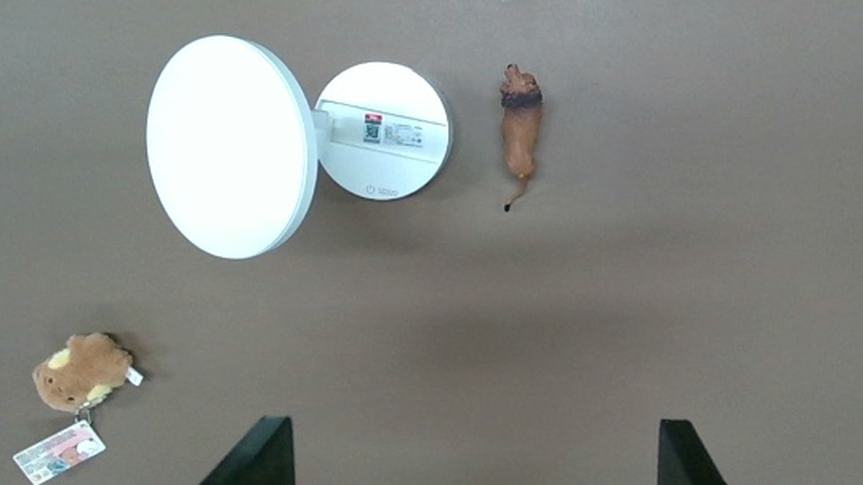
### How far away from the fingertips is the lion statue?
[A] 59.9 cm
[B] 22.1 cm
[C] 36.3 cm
C

